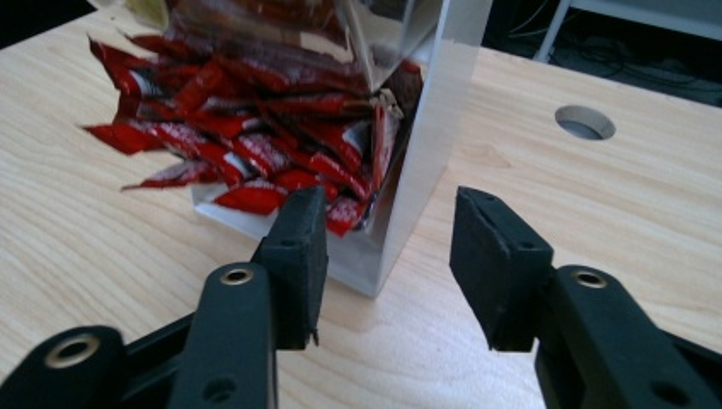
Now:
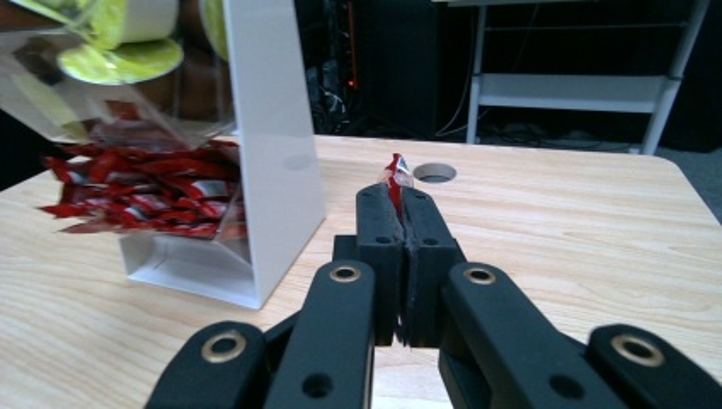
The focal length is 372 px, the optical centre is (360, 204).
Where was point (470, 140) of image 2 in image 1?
[545, 51]
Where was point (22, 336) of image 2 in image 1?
[72, 271]
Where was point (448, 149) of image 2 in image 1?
[596, 86]
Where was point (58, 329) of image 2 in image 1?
[115, 270]
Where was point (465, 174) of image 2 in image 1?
[630, 135]
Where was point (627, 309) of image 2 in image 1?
out of view
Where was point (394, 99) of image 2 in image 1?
out of view
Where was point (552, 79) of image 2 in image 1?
out of view
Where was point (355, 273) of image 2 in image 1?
on the gripper
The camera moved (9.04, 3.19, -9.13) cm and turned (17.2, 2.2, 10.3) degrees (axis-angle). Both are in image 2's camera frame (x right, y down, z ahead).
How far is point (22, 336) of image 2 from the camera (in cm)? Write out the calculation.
In image 1: (72, 271)
Lens distortion: small
Corrected for the turn = (72, 271) rotated by (-17.2, -2.2, -10.3) degrees = (37, 465)
Parallax in y = 465 − 336 = 129 px
Pixels from centre = 465 − 204 = 261 px
Depth = (focal length × move down − pixels from centre × move ahead) / parallax = (372 × 3.19 − 261 × (-9.13)) / 129 = (1186.68 − (-2382.93)) / 129 = 3569.61 / 129 = 27.7 cm
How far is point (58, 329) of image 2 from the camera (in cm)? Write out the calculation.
In image 1: (115, 270)
Lens distortion: small
Corrected for the turn = (115, 270) rotated by (-17.2, -2.2, -10.3) degrees = (89, 453)
Parallax in y = 453 − 329 = 124 px
Pixels from centre = 453 − 204 = 249 px
Depth = (focal length × move down − pixels from centre × move ahead) / parallax = (372 × 3.19 − 249 × (-9.13)) / 124 = (1186.68 − (-2273.37)) / 124 = 3460.05 / 124 = 27.9 cm
